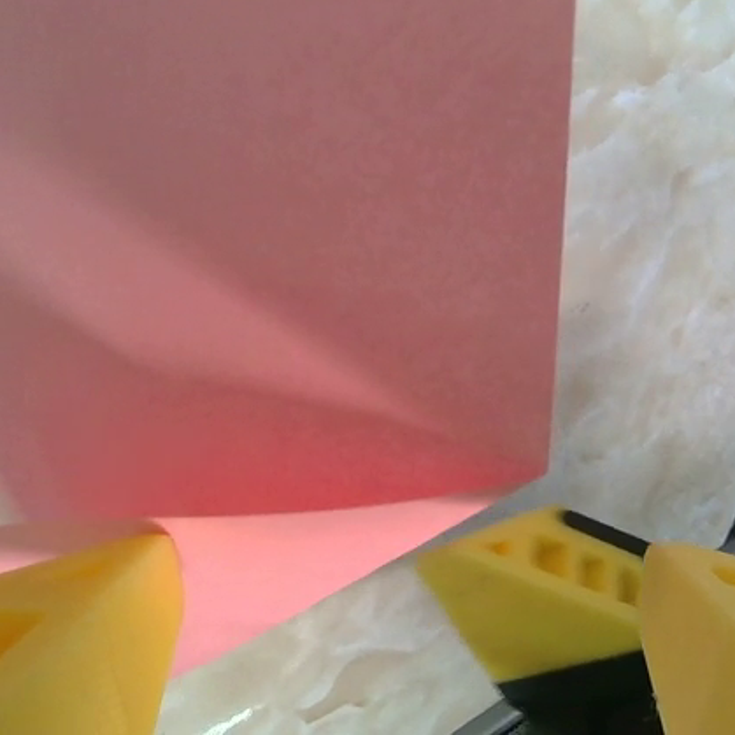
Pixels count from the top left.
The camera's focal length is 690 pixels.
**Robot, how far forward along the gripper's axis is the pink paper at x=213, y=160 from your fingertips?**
5.6 centimetres

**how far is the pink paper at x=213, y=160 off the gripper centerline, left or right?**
left by 3.6 centimetres

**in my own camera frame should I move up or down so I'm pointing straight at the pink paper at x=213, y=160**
up

